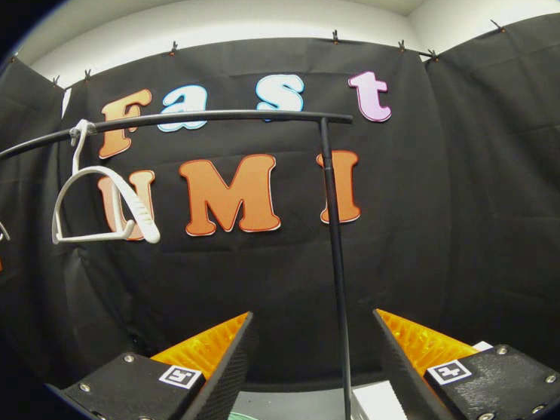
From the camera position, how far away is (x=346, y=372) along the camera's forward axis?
438mm

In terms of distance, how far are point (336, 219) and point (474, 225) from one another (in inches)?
35.46

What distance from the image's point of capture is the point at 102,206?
0.838 metres

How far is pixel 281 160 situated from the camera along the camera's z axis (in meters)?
0.862

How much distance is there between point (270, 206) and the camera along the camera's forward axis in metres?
0.848

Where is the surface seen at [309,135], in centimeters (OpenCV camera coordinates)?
(10.8, -32.6, 88.0)

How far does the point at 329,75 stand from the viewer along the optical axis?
927 millimetres

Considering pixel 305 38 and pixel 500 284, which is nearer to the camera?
pixel 500 284

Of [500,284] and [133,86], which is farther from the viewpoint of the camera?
[133,86]

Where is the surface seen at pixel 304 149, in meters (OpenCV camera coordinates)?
(0.087, -0.257, 0.873)

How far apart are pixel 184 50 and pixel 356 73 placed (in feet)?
2.857

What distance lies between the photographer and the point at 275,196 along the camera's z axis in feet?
2.816

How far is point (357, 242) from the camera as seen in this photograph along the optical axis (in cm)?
89.2

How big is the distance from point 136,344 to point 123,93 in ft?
4.396

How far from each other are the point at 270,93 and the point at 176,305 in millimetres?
1062

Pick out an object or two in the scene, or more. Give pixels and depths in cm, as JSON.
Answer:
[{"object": "black upright post", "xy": [337, 262], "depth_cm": 41.5}]

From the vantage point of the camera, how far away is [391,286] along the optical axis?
3.003 feet
